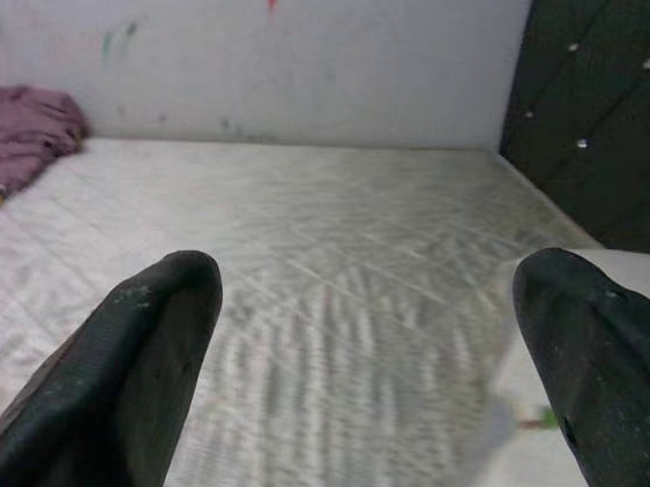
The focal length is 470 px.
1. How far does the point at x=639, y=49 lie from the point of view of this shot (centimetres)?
83.3cm
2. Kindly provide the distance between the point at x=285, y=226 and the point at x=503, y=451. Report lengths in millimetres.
648mm
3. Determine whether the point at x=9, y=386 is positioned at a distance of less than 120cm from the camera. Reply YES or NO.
YES
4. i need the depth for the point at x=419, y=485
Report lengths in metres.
0.478m
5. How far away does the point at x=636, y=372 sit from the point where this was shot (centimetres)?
6.2cm
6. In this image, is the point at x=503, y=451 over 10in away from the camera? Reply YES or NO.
YES
